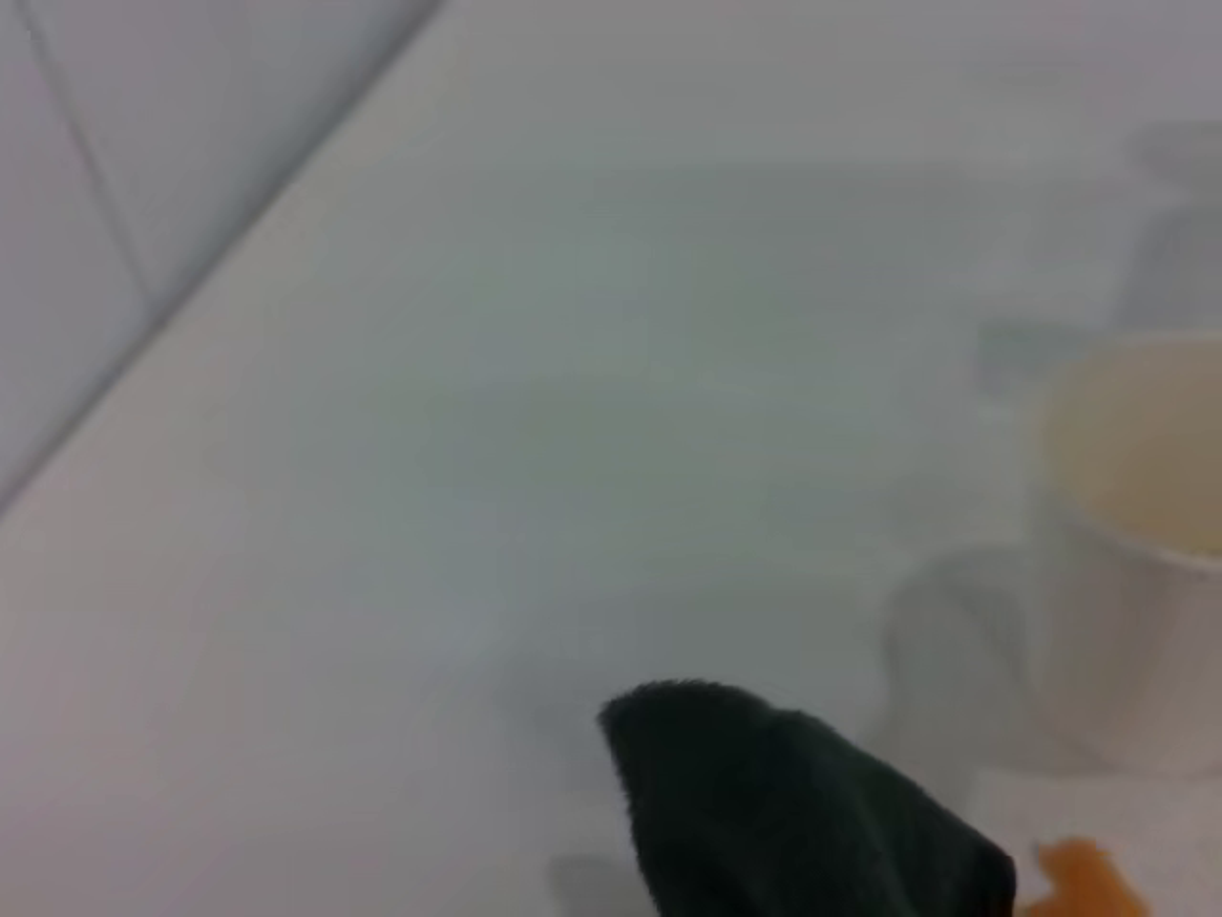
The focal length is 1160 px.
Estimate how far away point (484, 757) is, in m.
0.291
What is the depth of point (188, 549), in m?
0.359
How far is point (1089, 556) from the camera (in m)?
0.228
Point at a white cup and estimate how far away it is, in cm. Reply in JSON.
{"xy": [1100, 635], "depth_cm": 24.0}
